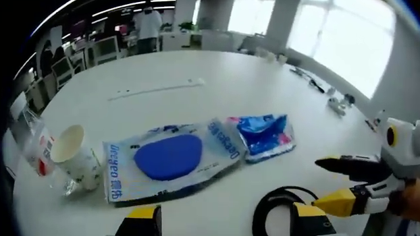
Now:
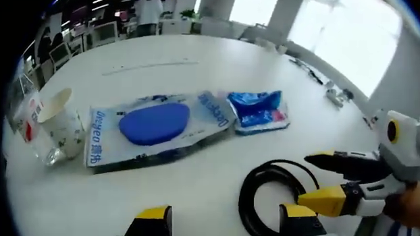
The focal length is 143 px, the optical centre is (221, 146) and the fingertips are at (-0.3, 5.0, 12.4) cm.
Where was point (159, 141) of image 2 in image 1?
[177, 176]
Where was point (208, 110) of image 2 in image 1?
[220, 141]
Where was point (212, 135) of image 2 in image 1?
[226, 168]
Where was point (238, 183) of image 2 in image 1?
[250, 209]
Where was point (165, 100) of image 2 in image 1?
[177, 131]
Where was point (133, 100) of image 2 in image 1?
[144, 132]
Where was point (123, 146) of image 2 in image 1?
[142, 181]
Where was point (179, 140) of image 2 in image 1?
[195, 174]
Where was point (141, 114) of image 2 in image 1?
[155, 147]
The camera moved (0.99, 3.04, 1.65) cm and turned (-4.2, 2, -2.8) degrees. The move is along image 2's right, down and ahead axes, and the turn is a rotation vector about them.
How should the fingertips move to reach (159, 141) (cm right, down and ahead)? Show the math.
Match in image 1: (177, 176)
Lens distortion: too large to triangulate
Depth by eye ≈ 16.7 cm
Right of the camera ≈ -7.8 cm
Down from the camera ≈ -0.6 cm
Offset = (right, down, depth) − fingertips = (-7.8, -0.6, 16.7) − (-0.3, 5.0, 12.4) = (-7.5, -5.6, 4.3) cm
Would closing now pinch that exact spot? no
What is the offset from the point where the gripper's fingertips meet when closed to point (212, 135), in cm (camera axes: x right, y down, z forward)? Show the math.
Match in image 1: (226, 168)
Lens distortion: small
Without the rotation = (226, 168) rotated by (4.2, -2, 2.8) degrees = (220, 157)
Disparity in y = 157 − 135 = 22 px
Pixels from centre = 157 − 146 = 11 px
Depth = (focal length × move down − pixels from centre × move ahead) ÷ disparity = (143 × 3.04 − 11 × 1.65) ÷ 22 = (434.72 − 18.15) ÷ 22 = 416.57 ÷ 22 = 18.9 cm
Right of the camera = (x − centre x) × depth ÷ focal length = (212 − 221) × 18.9 ÷ 143 = -1.2 cm
Down from the camera = (y − centre y) × depth ÷ focal length = (135 − 146) × 18.9 ÷ 143 = -1.5 cm
Offset = (right, down, depth) − fingertips = (-1.2, -1.5, 18.9) − (-0.3, 5.0, 12.4) = (-0.9, -6.5, 6.5) cm
Would closing now pinch that exact spot? no
